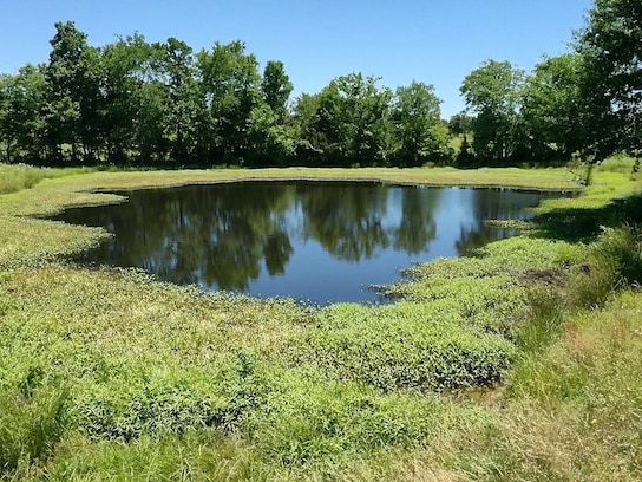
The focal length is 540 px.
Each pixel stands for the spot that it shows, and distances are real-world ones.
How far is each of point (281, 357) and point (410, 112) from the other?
66498mm

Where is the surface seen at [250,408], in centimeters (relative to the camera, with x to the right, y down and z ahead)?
(-95, 225, 723)

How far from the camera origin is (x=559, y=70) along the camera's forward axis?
27.7m

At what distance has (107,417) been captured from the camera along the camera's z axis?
6.87 m

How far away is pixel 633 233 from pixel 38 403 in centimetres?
1482

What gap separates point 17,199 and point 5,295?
20933mm

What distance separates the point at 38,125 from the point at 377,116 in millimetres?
39640

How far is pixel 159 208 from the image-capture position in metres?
31.1

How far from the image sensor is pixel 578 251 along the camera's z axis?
16.9 metres

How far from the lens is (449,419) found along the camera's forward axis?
653 centimetres

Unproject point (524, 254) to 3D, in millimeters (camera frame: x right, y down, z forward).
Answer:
(6605, 442, 17649)

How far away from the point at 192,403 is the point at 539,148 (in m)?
66.3

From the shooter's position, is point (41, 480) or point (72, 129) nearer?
point (41, 480)

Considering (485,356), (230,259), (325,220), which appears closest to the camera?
(485,356)

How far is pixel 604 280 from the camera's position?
10822 millimetres

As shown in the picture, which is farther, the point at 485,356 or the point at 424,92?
the point at 424,92

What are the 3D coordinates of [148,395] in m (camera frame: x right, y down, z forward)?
(-2.37, 2.11, 7.34)

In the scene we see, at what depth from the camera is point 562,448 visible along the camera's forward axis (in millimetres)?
4783

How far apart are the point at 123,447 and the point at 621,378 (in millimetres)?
5644

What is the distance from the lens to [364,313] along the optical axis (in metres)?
12.0

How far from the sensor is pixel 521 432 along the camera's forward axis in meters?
5.18

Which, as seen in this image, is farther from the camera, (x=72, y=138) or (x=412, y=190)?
(x=72, y=138)

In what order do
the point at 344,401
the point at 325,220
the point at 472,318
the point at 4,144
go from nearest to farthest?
the point at 344,401
the point at 472,318
the point at 325,220
the point at 4,144
